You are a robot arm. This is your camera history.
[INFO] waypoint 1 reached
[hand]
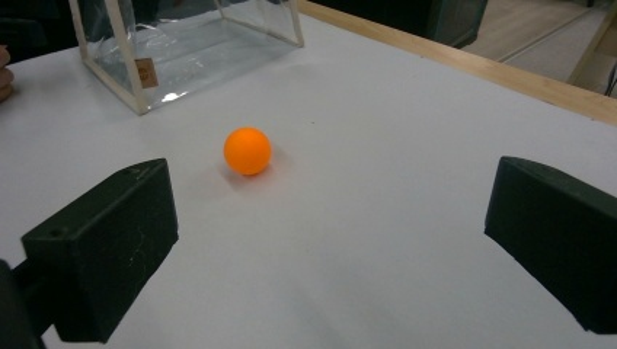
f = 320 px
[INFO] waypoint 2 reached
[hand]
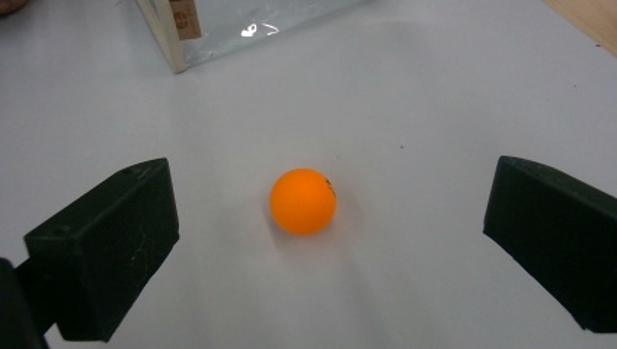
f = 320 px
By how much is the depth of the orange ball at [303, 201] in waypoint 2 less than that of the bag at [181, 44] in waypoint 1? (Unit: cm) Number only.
32
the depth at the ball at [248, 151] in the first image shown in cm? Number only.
26
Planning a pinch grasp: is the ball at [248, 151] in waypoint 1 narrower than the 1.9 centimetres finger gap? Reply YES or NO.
NO
